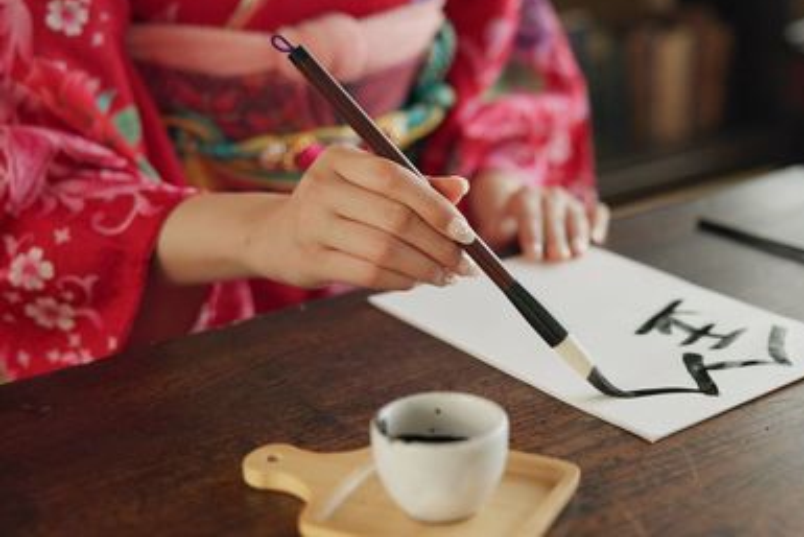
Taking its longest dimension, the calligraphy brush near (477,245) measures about 26.0cm.
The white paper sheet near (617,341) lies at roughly 119.4cm from the camera.
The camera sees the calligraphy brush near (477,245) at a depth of 110.0cm.
